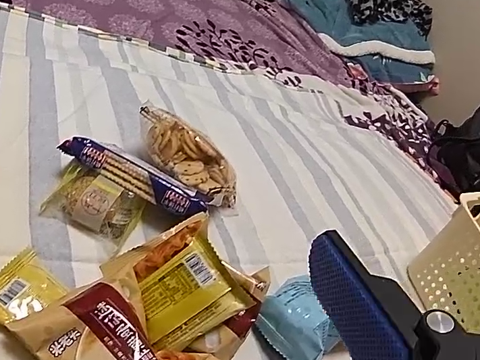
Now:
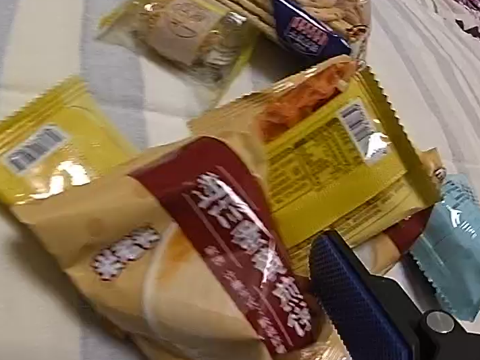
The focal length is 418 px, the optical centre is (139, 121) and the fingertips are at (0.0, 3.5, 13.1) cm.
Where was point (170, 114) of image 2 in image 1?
[88, 262]
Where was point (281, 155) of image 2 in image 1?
[151, 286]
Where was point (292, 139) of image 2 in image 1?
[157, 276]
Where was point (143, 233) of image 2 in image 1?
[72, 332]
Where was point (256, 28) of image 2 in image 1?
[143, 198]
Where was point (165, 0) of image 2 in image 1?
[81, 189]
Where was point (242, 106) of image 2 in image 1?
[131, 255]
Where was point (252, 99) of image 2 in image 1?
[137, 250]
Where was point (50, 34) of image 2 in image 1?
[9, 214]
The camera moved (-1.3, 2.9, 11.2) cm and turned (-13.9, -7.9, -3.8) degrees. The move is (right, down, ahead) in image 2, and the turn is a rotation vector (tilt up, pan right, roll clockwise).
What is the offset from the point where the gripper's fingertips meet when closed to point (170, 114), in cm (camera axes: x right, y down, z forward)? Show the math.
Same point in image 1: (88, 262)
Lens distortion: too large to triangulate
Depth ≈ 17.0 cm
Right of the camera = (x − centre x) × depth ÷ focal length = (170 − 139) × 17.0 ÷ 418 = 1.3 cm
Down from the camera = (y − centre y) × depth ÷ focal length = (114 − 121) × 17.0 ÷ 418 = -0.3 cm
From the fingertips = (right, down, depth) − fingertips = (1.3, -0.3, 17.0) − (0.0, 3.5, 13.1) = (1.3, -3.8, 3.9) cm
Is that point where the fingertips would close? no
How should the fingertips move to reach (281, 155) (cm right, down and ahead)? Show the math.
Same point in image 1: (151, 286)
Lens distortion: too large to triangulate
Depth ≈ 14.0 cm
Right of the camera ≈ 5.0 cm
Down from the camera ≈ 1.2 cm
From the fingertips = (right, down, depth) − fingertips = (5.0, 1.2, 14.0) − (0.0, 3.5, 13.1) = (5.0, -2.3, 0.9) cm
Is that point where the fingertips would close? no
